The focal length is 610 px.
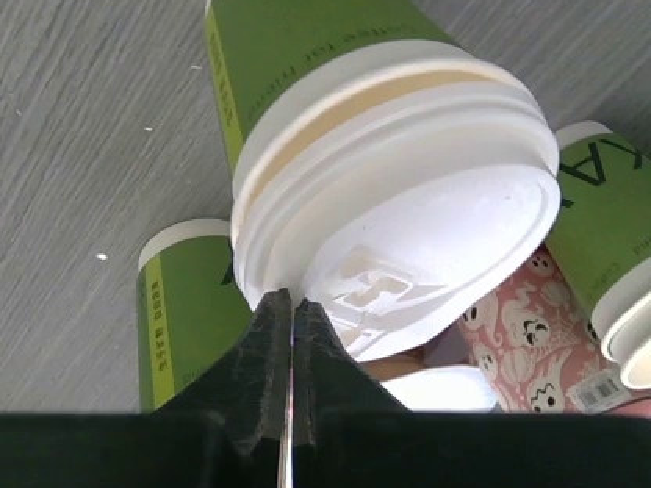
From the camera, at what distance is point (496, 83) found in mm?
137

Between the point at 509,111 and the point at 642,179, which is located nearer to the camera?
the point at 509,111

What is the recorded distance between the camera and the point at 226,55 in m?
0.181

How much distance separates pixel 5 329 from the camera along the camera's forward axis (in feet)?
1.042

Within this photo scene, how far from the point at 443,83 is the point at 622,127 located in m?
0.269

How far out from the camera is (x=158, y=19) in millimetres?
219

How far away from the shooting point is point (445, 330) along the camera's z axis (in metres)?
0.440

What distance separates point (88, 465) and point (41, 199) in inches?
10.13

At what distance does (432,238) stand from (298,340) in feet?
0.180

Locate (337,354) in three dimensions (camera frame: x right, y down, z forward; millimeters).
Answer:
(2, 18, 100)

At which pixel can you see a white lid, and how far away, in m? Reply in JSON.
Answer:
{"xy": [379, 169], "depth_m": 0.132}

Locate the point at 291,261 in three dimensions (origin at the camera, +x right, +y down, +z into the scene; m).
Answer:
(-0.008, 0.004, 0.141)

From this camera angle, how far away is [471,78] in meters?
0.138

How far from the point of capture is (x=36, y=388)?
0.367 meters

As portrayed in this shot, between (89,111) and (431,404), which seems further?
(431,404)

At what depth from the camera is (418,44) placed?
143 mm

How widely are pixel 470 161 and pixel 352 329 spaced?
63mm

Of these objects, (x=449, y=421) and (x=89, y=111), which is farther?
(x=89, y=111)
